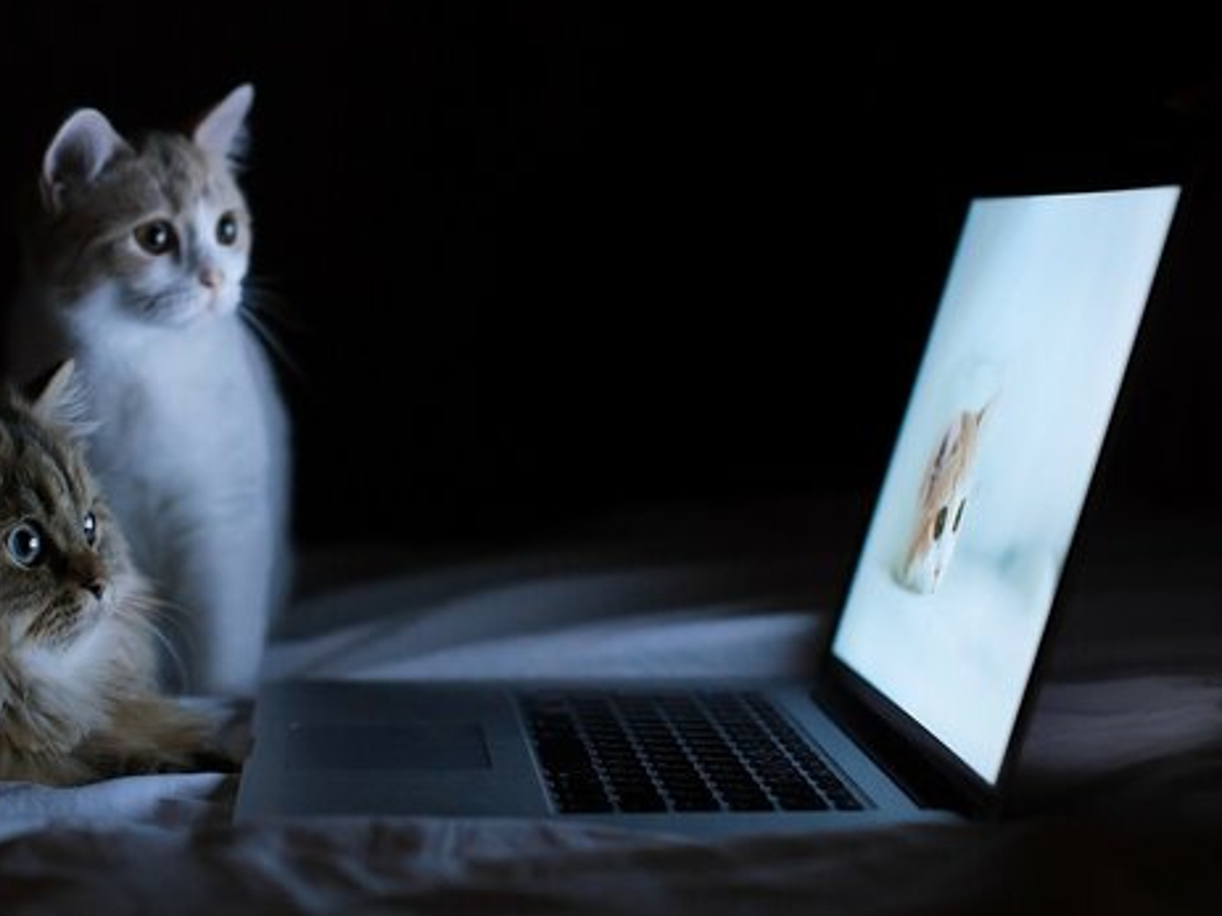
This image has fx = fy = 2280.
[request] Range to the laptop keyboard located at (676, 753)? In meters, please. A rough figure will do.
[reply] 0.81 m
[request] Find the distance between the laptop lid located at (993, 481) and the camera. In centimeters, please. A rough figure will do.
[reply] 80 cm
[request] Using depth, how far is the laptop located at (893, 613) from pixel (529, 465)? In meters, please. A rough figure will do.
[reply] 0.36 m
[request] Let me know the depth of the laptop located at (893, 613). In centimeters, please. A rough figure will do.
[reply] 87 cm
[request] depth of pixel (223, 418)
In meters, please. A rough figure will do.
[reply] 0.97 m
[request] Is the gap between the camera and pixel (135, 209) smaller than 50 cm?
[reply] no
